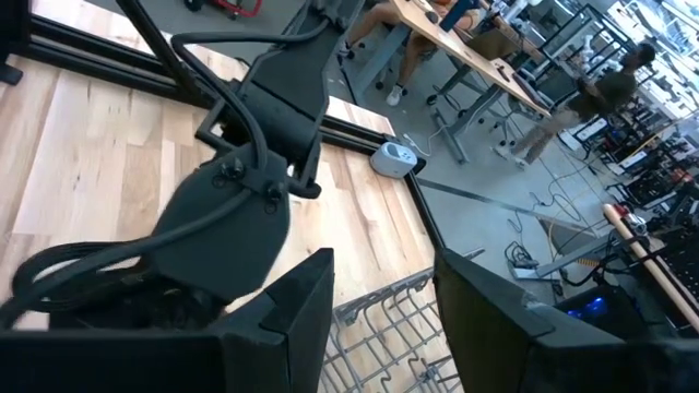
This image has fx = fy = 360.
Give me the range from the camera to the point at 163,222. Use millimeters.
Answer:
172 mm
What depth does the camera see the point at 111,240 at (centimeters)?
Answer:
40.2 cm
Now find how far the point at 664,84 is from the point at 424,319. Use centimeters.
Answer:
538.8 cm
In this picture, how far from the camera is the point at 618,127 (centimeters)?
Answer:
458.2 cm
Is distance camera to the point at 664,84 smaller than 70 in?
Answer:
nope
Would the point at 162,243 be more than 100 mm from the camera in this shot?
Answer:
yep
